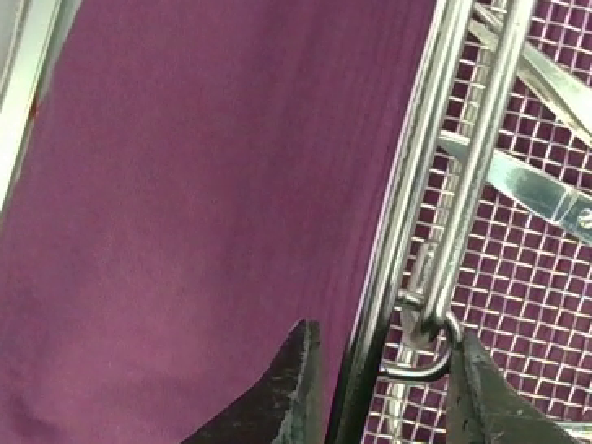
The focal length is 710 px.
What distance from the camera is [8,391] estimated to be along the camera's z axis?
8.43 inches

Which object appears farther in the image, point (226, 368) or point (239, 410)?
point (226, 368)

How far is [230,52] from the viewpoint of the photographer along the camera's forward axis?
19.8 cm

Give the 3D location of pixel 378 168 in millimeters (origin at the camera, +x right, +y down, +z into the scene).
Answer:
(23, -15, 195)

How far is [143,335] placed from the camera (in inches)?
8.18

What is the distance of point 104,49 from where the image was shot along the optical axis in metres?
0.201

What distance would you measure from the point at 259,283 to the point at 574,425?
101mm

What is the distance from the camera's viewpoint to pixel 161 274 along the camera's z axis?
0.206 metres

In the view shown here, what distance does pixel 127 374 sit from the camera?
209mm

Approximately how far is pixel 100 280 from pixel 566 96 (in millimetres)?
145

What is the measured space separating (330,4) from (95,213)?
87mm

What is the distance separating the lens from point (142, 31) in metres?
0.199

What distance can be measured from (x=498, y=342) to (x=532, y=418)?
0.112 m

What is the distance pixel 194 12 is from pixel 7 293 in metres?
0.096

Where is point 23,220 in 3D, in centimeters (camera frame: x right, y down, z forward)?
(-7.5, 0.0, 20.9)

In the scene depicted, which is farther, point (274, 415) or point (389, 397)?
point (389, 397)

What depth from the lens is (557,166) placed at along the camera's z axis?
0.673 feet

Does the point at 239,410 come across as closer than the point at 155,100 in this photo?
Yes

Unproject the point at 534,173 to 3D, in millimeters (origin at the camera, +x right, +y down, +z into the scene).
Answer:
(71, -15, 202)

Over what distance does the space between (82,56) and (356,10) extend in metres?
0.076

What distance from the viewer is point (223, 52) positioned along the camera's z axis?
0.198 m
